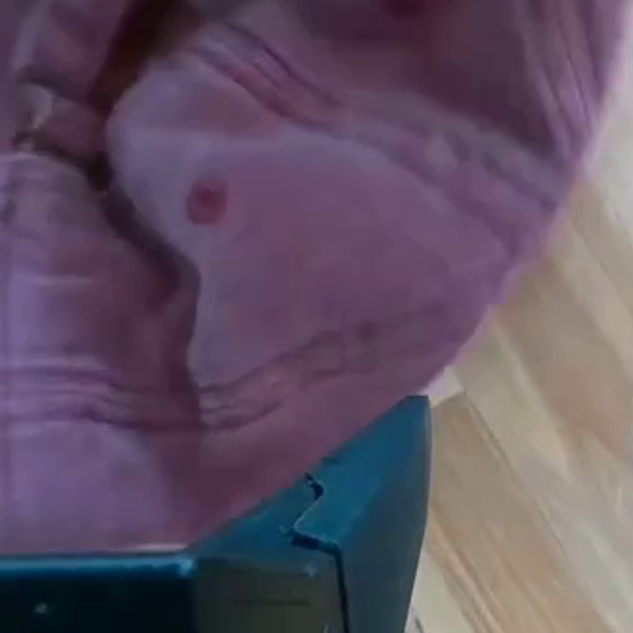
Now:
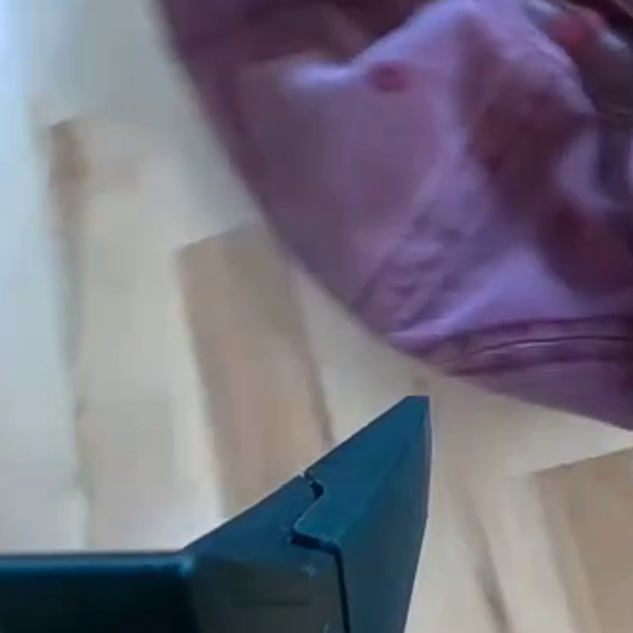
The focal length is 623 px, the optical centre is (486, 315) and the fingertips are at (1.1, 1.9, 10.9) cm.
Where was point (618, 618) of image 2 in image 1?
[493, 576]
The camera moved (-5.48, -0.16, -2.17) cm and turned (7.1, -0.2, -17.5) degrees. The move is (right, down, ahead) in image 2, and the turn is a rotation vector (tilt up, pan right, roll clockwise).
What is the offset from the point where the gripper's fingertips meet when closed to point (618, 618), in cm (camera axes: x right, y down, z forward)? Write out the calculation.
In image 1: (493, 576)
Lens distortion: small
Corrected for the turn = (493, 576) rotated by (-7.1, 0.2, 17.5) degrees = (400, 660)
Parallax in x = 400 - 618 = -218 px
Pixels from centre = 400 - 486 = -86 px
Depth = (focal length × move right - pixels from centre × move ahead) / parallax = (623 × (-5.48) - (-86) × (-2.17)) / (-218) = (-3414.04 - 186.62) / (-218) = -3600.66 / (-218) = 16.5 cm
Right of the camera = (x - centre x) × depth / focal length = (618 - 486) × 16.5 / 623 = 3.5 cm
Down from the camera = (y - centre y) × depth / focal length = (618 - 315) × 16.5 / 623 = 8.0 cm
From the fingertips = (right, down, depth) - fingertips = (3.5, 8.0, 16.5) - (1.1, 1.9, 10.9) = (2.4, 6.1, 5.6) cm
Would closing now pinch that exact spot? no
